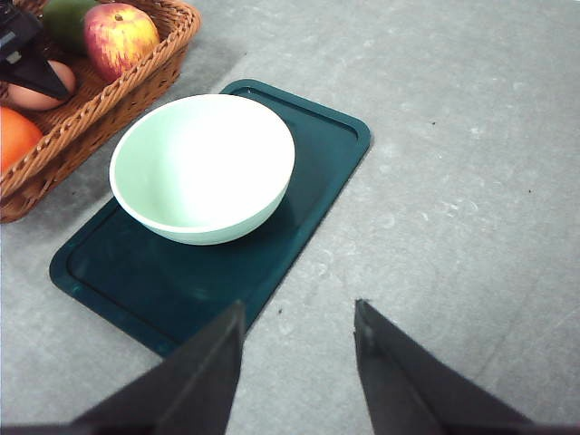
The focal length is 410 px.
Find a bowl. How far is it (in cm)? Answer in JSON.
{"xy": [201, 167], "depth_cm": 35.0}
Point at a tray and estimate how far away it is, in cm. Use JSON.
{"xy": [308, 173], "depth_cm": 36.7}
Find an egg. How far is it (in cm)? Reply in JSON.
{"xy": [34, 100], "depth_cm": 38.0}
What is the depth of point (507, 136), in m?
0.392
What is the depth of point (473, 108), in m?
0.413
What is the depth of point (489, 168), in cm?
37.1
